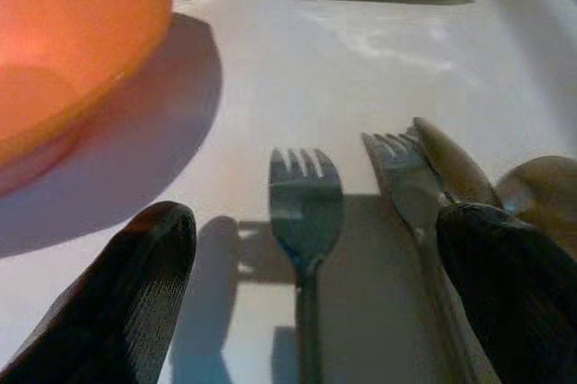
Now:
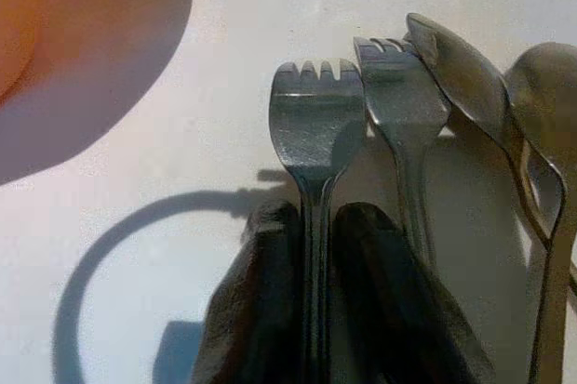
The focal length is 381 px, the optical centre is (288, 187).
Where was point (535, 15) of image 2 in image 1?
[504, 127]
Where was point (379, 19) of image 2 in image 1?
[384, 119]
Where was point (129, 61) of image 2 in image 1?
[174, 139]
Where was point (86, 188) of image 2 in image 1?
hidden
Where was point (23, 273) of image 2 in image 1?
hidden
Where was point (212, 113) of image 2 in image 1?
[252, 193]
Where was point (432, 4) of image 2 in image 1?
[425, 109]
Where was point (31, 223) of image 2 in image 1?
hidden
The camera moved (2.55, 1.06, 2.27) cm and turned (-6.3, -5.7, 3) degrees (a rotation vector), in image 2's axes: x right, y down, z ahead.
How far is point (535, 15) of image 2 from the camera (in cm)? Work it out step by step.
In image 1: (504, 127)
Lens distortion: small
Without the rotation = (504, 127) rotated by (6.3, 5.7, -3) degrees = (559, 64)
Parallax in y = 64 - 15 = 49 px
Pixels from centre = 64 - 187 = -123 px
Depth = (focal length · move down - pixels from centre · move ahead) / parallax = (381 · 1.06 - (-123) · 2.27) / 49 = (403.86 - (-279.21)) / 49 = 683.07 / 49 = 13.9 cm
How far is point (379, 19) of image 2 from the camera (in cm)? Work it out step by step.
In image 1: (384, 119)
Lens distortion: small
Without the rotation = (384, 119) rotated by (6.3, 5.7, -3) degrees = (424, 66)
Parallax in y = 66 - 19 = 47 px
Pixels from centre = 66 - 187 = -121 px
Depth = (focal length · move down - pixels from centre · move ahead) / parallax = (381 · 1.06 - (-121) · 2.27) / 47 = (403.86 - (-274.67)) / 47 = 678.53 / 47 = 14.4 cm
